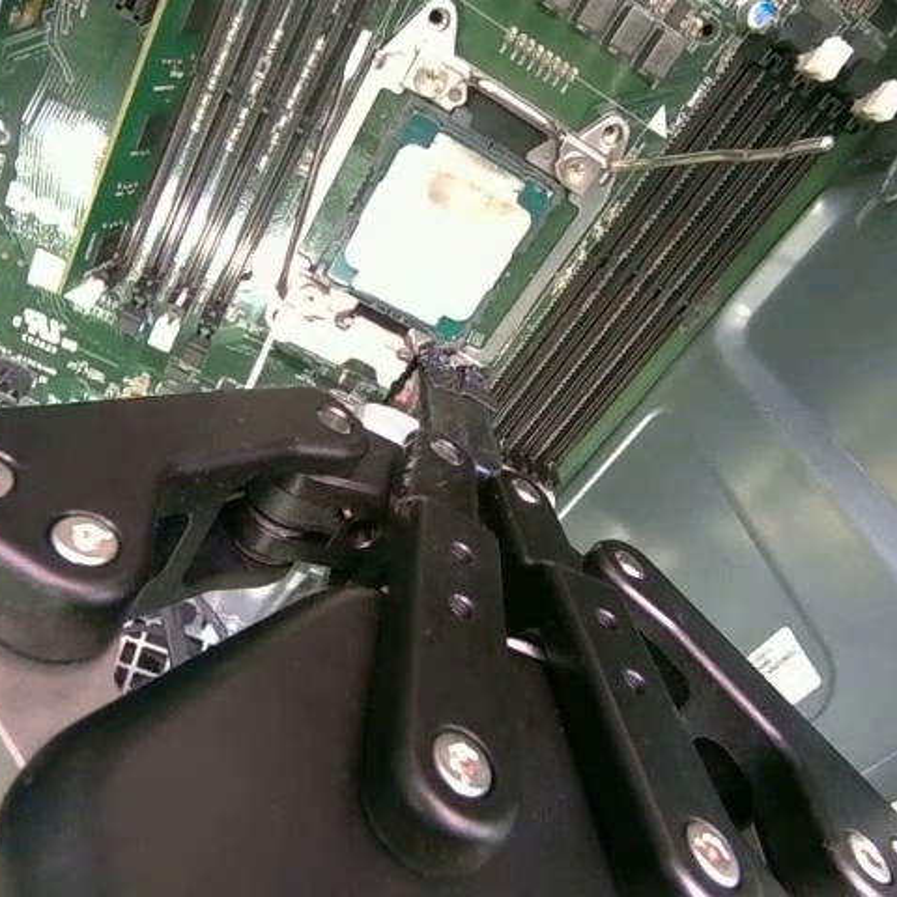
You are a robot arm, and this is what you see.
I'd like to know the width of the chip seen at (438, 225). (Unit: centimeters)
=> Approximately 4.4 centimeters.
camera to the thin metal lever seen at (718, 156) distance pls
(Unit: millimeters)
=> Estimated at 201 millimeters.
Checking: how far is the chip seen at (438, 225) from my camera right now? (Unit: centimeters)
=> Depth: 20.8 centimeters.
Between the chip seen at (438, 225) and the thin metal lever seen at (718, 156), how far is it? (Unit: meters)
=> Just about 0.079 meters.
